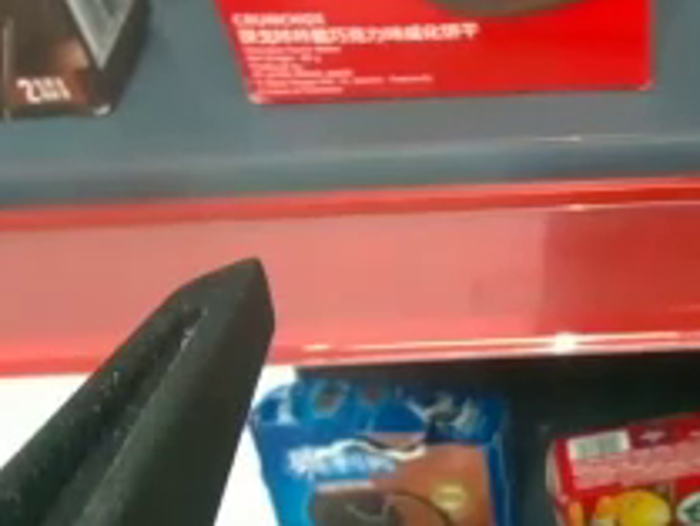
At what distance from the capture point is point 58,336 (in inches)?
10.45

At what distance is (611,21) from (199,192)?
98 millimetres

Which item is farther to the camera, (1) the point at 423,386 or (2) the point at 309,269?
(1) the point at 423,386

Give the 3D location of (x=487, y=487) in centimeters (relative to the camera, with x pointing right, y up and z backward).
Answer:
(7.1, -11.6, -56.2)

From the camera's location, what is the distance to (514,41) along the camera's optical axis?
0.243 metres

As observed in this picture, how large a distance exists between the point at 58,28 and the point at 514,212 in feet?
0.353

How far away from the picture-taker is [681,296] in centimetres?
23.3

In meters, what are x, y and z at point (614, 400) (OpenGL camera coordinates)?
(0.149, -0.077, -0.603)

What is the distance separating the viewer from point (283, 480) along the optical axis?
0.595 m

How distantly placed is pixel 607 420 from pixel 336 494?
0.154 meters

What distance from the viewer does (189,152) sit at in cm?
25.8

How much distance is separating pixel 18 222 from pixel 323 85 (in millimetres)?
72

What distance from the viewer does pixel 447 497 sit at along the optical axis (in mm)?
571

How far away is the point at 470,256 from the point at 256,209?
0.154 feet

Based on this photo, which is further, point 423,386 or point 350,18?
point 423,386

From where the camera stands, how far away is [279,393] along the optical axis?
588 millimetres

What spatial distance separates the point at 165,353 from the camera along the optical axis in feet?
0.379

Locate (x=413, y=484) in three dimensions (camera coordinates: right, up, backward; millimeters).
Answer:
(34, -115, -572)

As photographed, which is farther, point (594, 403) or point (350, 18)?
point (594, 403)

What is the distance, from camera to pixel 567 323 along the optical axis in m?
0.241

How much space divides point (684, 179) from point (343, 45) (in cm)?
8.0
